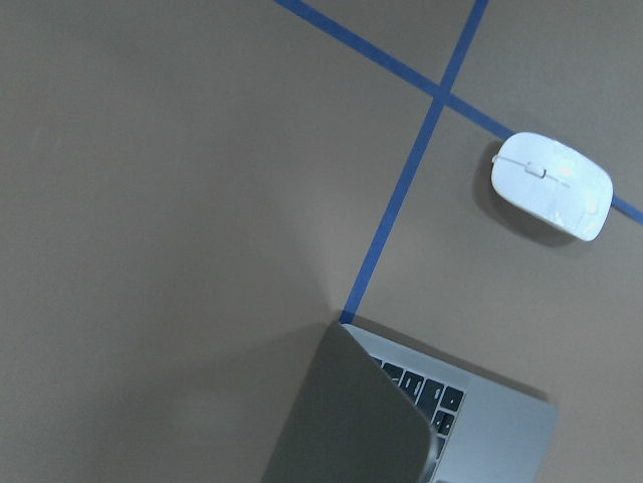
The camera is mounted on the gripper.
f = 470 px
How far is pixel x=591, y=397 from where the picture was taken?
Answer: ~39.8 cm
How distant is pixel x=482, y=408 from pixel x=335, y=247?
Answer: ~16.8 cm
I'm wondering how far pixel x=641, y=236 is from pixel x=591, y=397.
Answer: ~14.6 cm
